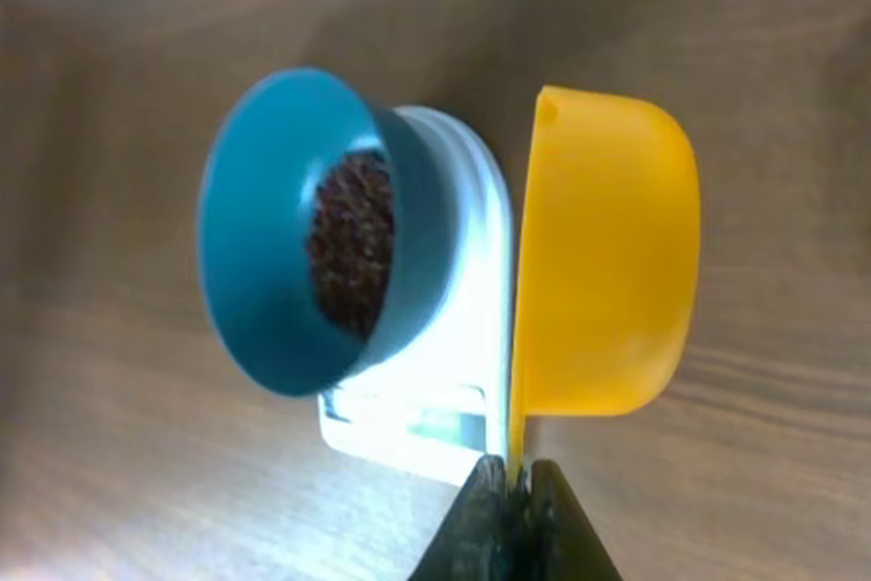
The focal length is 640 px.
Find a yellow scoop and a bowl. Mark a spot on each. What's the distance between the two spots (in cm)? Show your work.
Yellow scoop: at (607, 253), depth ≈ 9.7 cm
Bowl: at (301, 119), depth ≈ 36.6 cm
Offset across the image ≈ 16.1 cm
Depth offset = 36.6 − 9.7 = 26.9 cm
Distance = √(offset across the image² + depth offset²) = √(16.1² + 26.9²) = 31.3 cm
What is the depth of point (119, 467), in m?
0.645
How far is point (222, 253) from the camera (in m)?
0.383
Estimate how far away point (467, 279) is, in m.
0.354
